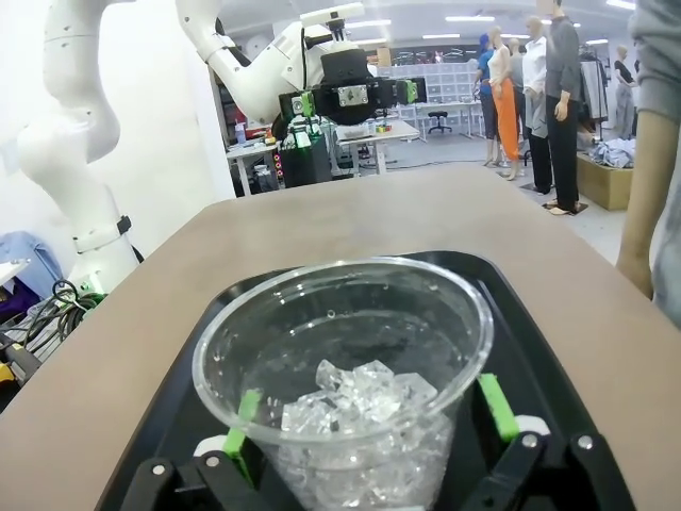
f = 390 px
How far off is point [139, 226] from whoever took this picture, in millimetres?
Approx. 1713 millimetres.
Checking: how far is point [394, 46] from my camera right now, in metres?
Approx. 4.983 metres.
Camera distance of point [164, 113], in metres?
Approx. 1.479 metres.
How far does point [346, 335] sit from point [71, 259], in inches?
Approx. 88.9 inches.
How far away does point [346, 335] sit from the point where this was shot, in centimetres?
Approx. 15.3 centimetres.
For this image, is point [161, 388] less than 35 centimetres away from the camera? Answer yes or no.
Yes.
